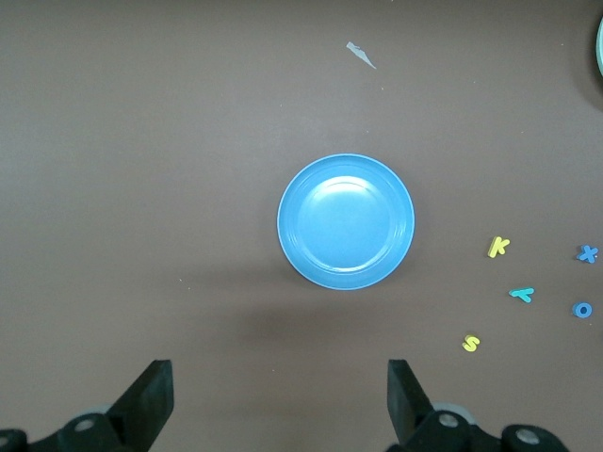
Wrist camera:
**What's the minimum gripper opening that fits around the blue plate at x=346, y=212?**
19.8 centimetres

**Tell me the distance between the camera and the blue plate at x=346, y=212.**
54.5 centimetres

